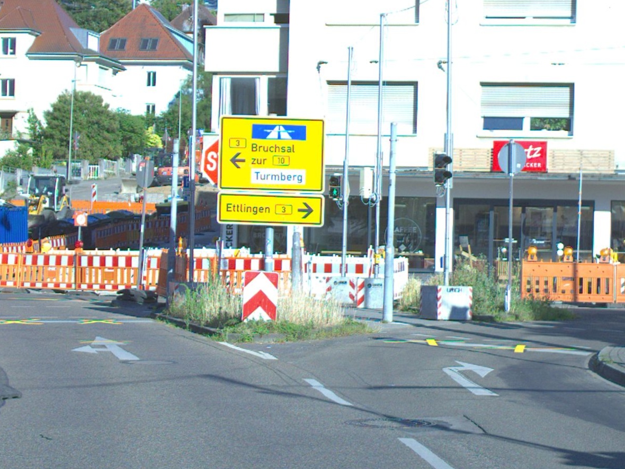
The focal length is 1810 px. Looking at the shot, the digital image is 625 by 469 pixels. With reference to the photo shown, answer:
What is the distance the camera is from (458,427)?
14.9 metres

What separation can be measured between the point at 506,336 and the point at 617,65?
21285 millimetres

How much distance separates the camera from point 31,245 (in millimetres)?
58704

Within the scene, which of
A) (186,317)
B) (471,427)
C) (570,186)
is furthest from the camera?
(570,186)

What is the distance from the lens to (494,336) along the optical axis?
1116 inches

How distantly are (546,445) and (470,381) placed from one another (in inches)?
253

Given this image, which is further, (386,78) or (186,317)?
(386,78)

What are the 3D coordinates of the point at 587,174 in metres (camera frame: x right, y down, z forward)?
(7.11, -1.55, 46.90)

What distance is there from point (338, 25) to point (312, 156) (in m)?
21.0

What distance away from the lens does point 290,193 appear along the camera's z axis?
95.6 feet

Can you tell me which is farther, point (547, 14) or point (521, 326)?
point (547, 14)

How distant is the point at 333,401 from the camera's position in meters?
17.2

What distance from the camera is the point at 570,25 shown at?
4846 centimetres

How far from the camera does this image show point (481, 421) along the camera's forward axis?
1543cm

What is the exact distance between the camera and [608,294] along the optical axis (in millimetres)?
42083

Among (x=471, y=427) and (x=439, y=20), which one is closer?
(x=471, y=427)

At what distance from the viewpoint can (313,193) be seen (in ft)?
95.6

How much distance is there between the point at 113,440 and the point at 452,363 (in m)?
9.38

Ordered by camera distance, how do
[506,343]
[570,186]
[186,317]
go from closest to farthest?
1. [506,343]
2. [186,317]
3. [570,186]

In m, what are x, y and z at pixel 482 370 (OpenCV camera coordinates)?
(1.99, 1.58, 21.22)

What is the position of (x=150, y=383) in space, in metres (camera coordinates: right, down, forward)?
(-1.69, 1.55, 18.98)

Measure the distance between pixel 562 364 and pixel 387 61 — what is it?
2782 centimetres

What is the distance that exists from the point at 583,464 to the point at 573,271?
3001 centimetres
